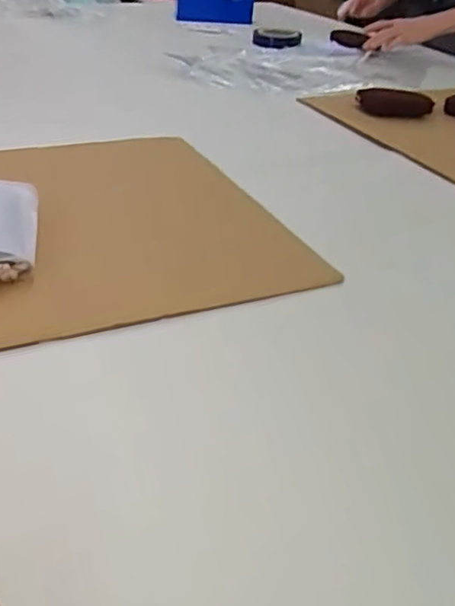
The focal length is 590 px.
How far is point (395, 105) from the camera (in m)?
0.943
